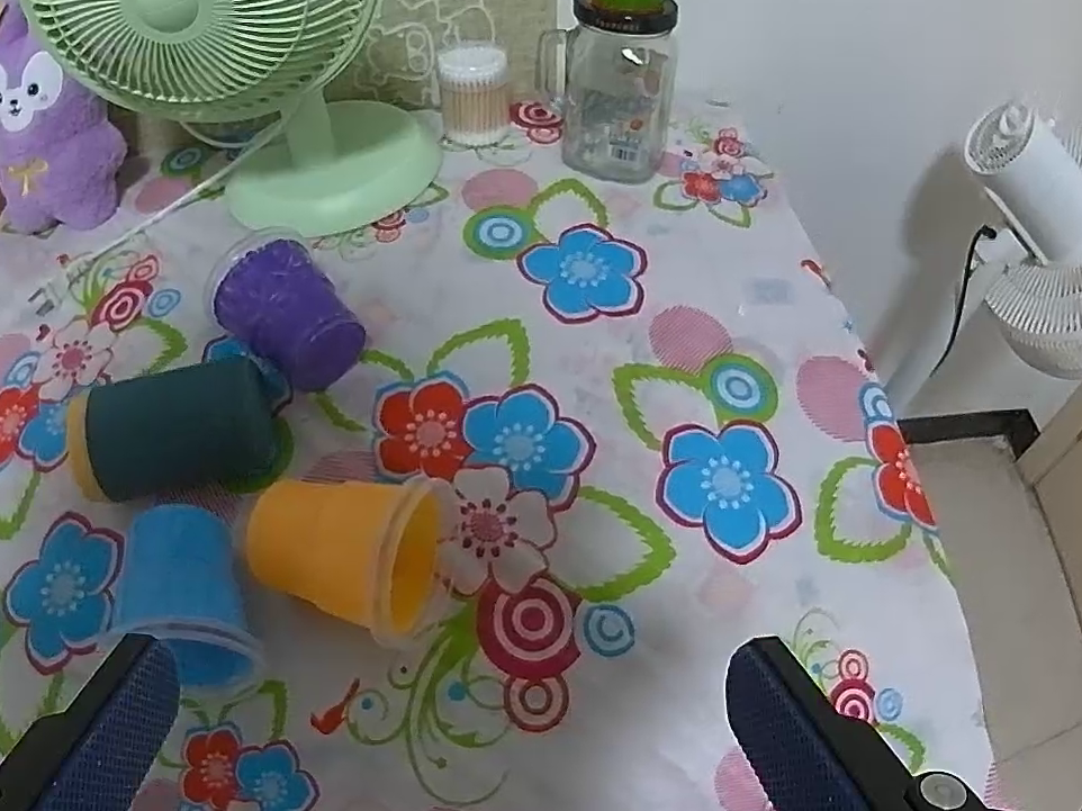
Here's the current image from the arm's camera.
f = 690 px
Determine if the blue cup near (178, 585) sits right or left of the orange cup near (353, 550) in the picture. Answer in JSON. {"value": "left"}
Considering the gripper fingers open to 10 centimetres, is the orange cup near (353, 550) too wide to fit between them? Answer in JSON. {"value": false}
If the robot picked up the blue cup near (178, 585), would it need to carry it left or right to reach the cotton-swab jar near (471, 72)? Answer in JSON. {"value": "right"}
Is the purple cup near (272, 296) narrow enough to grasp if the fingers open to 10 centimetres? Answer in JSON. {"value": true}
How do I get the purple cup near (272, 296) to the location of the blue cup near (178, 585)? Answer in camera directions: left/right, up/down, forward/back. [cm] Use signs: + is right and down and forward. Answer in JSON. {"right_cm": -1.8, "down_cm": 14.3, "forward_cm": -9.2}
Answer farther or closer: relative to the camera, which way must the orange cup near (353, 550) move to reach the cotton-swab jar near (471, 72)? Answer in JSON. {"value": "farther"}
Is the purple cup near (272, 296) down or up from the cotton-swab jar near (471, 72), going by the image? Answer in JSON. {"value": "down"}
